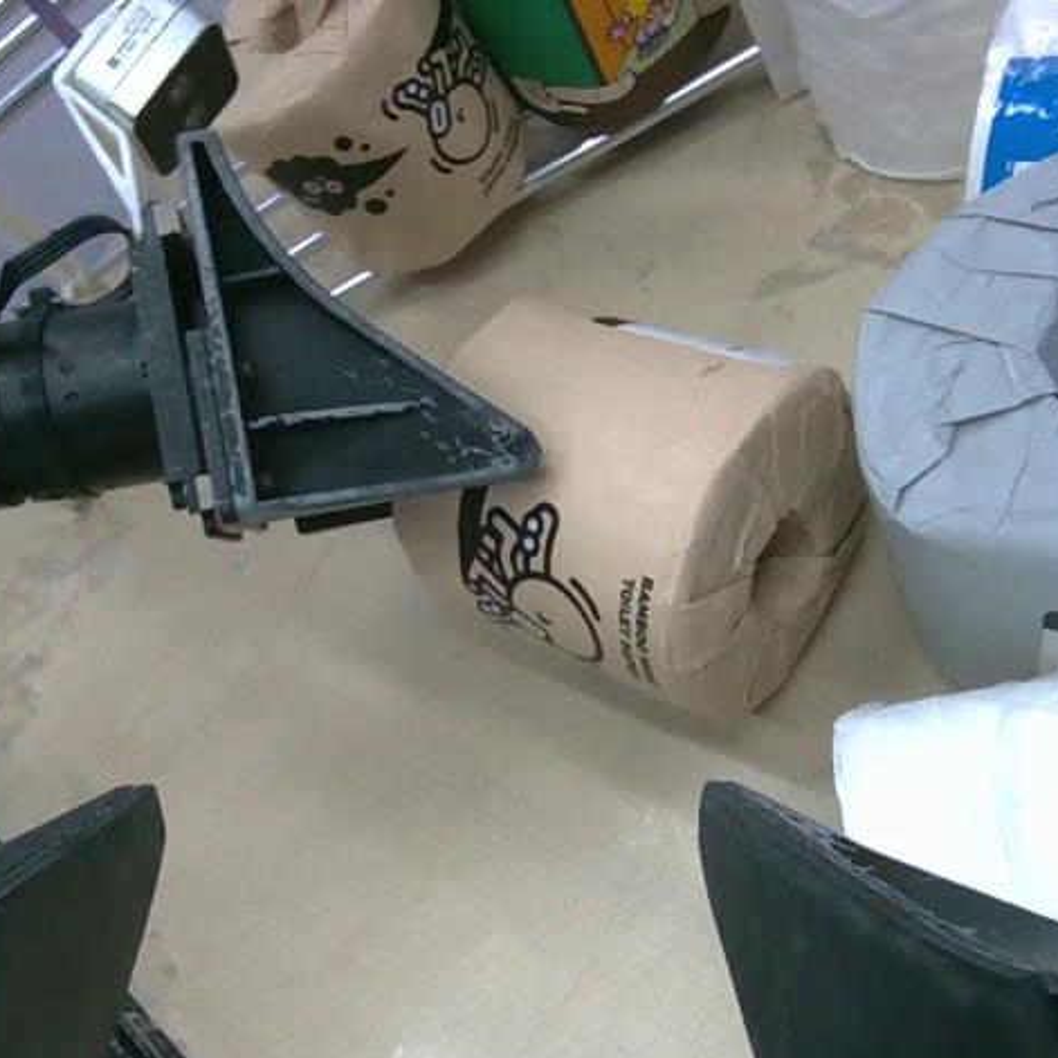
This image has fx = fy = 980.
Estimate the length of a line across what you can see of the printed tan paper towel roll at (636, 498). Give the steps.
Real size ~ 9.5 cm
Endpoints: (576, 658), (695, 346)
Size in pixels = sqrt((695 - 576)**2 + (658 - 346)**2) = 334 px
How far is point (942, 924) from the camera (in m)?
0.082
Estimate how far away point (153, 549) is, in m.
0.527
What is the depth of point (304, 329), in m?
0.261
